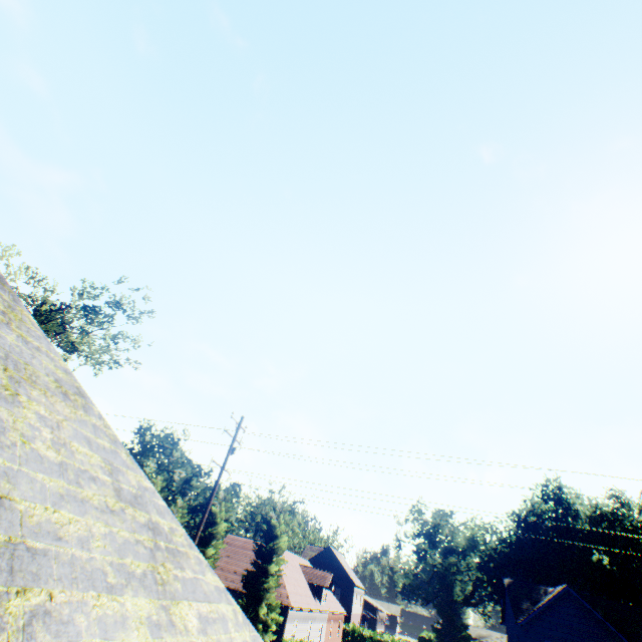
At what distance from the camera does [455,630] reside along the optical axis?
66750 millimetres

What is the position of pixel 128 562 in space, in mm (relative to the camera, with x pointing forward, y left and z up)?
(3227, 1931, -2425)

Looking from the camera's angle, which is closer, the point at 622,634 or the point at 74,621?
the point at 74,621

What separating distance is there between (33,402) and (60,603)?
2161 millimetres

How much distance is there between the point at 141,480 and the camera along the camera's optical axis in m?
4.56

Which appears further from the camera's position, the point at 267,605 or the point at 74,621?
the point at 267,605

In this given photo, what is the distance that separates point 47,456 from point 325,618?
47.8 m

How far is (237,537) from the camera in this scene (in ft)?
121

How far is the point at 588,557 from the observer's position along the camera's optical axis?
4262cm

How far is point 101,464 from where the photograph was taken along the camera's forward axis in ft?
13.0

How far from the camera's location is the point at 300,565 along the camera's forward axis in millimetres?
40125

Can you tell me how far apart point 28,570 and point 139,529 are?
163cm

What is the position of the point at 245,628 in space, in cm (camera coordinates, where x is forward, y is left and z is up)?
(435, 103, -416)

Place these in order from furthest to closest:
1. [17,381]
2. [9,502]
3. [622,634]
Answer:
[622,634]
[17,381]
[9,502]

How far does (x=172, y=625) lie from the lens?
3164 mm

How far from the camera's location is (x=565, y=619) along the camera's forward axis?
1347 inches

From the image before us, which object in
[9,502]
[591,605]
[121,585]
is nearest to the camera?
[9,502]

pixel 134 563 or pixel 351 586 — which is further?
pixel 351 586

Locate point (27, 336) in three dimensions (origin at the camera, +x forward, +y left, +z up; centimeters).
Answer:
(445, 407, -22)

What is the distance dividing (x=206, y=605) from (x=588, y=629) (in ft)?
165

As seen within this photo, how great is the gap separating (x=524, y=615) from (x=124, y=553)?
50540 millimetres

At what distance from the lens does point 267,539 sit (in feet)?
93.8

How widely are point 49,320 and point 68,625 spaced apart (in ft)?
95.0
